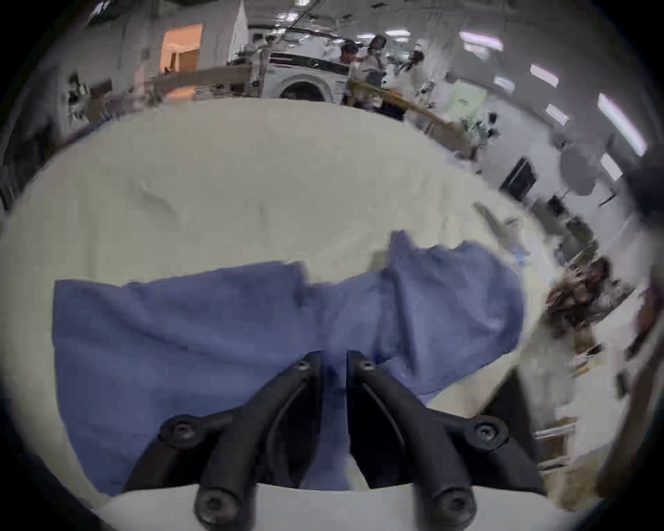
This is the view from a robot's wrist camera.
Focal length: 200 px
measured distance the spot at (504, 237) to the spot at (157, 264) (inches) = 26
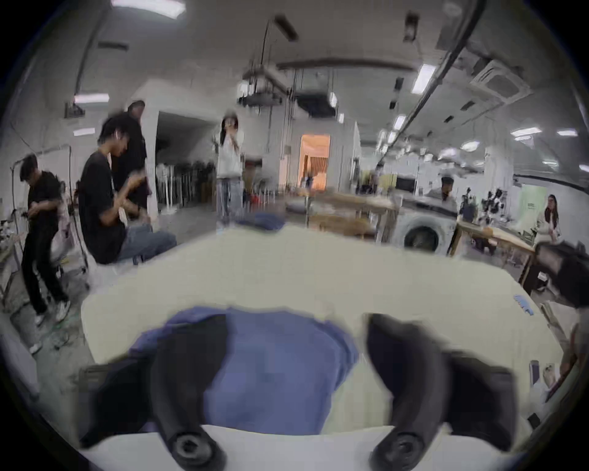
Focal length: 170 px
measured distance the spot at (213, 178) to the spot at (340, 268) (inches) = 186
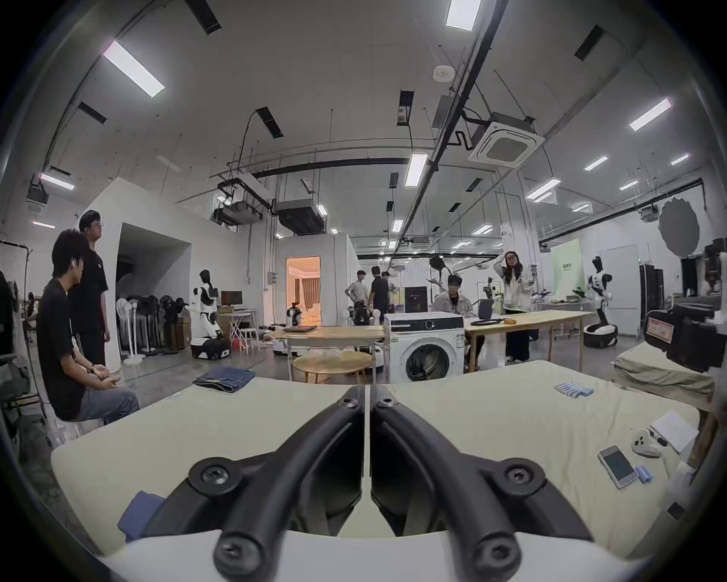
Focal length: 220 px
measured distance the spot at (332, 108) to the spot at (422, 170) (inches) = 103
